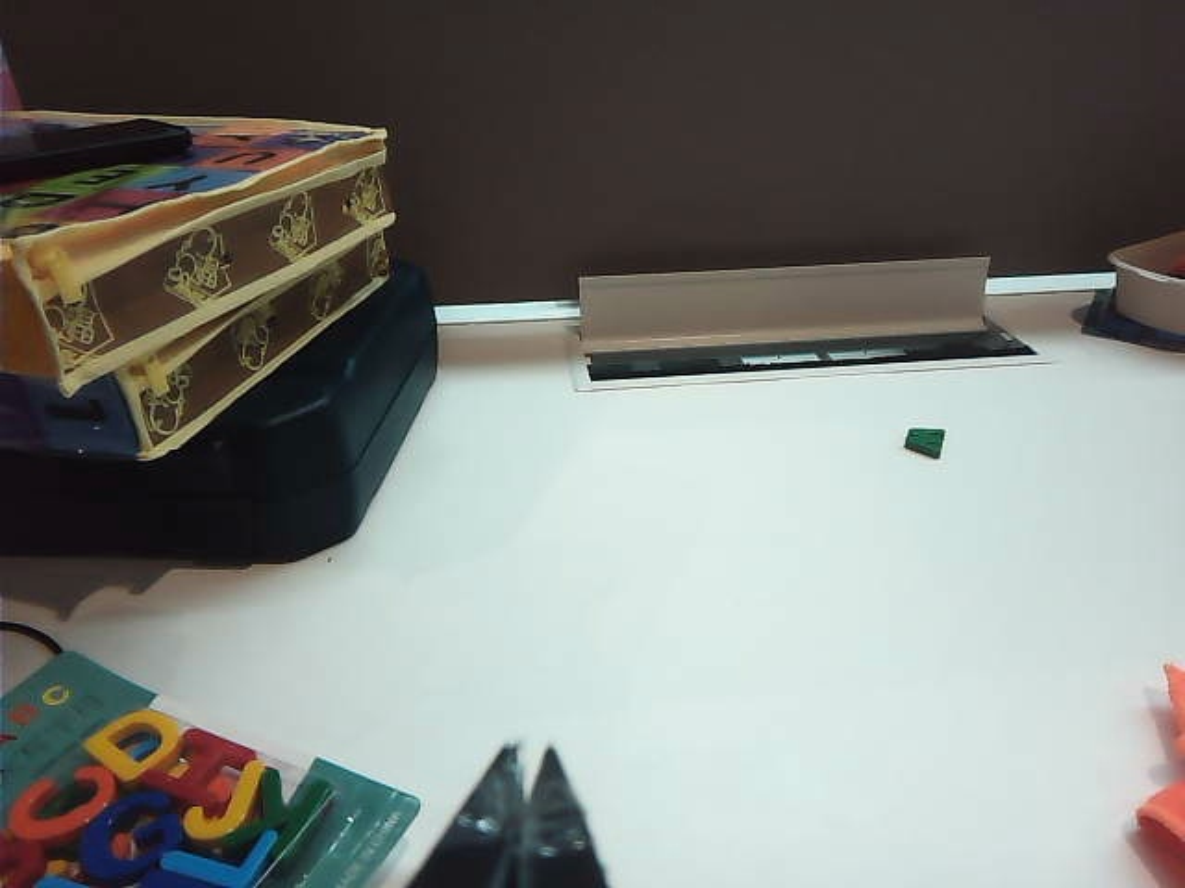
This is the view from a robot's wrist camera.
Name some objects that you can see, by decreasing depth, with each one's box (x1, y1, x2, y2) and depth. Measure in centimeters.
1. small green object: [905, 427, 944, 459], 56.6 cm
2. black plastic case: [0, 265, 437, 564], 43.6 cm
3. black remote: [0, 118, 191, 183], 43.3 cm
4. orange plastic object: [209, 775, 237, 810], 29.1 cm
5. colorful plastic letter pack: [0, 653, 418, 888], 28.7 cm
6. orange plastic object: [9, 766, 118, 847], 27.4 cm
7. orange plastic object: [111, 832, 135, 860], 27.0 cm

